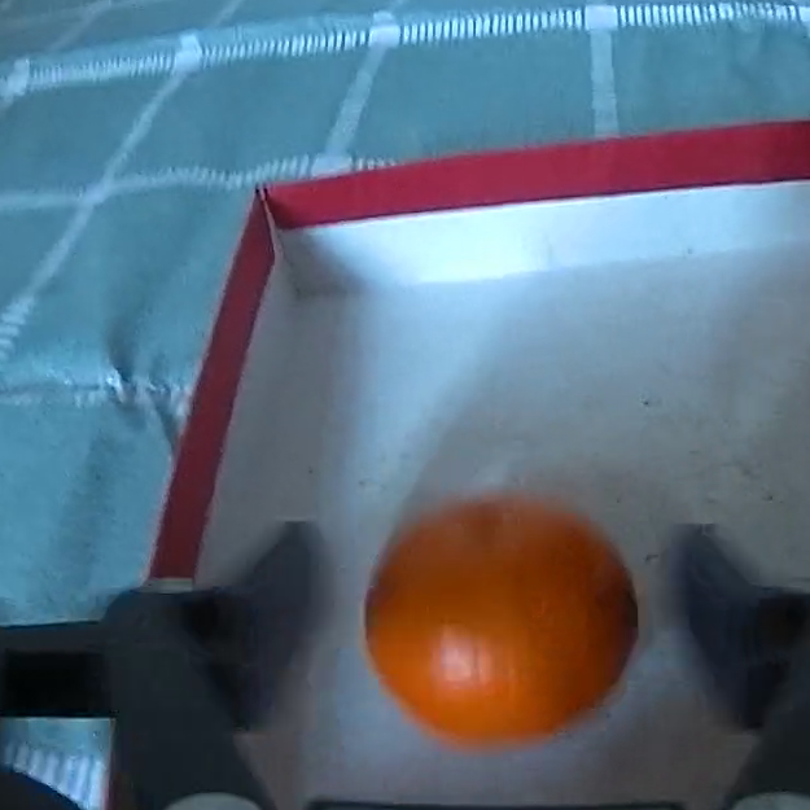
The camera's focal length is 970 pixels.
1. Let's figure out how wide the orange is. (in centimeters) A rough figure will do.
4 cm.
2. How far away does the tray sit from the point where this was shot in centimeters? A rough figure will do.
24 cm.
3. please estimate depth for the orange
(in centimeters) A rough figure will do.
13 cm.
